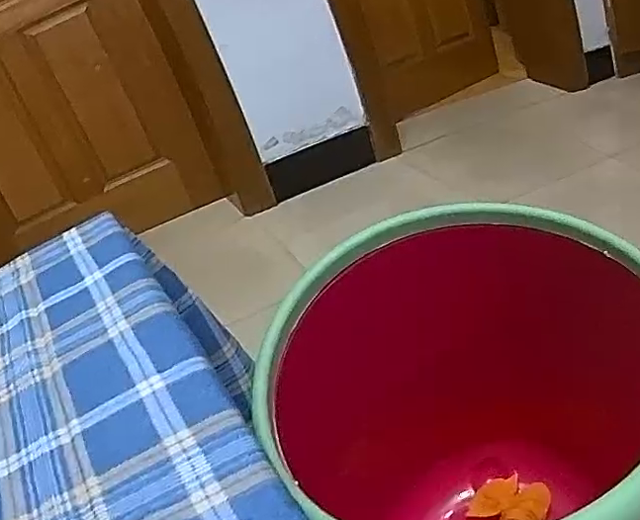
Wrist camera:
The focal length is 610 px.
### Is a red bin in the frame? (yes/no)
yes

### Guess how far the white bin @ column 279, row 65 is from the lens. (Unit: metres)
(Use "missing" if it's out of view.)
missing

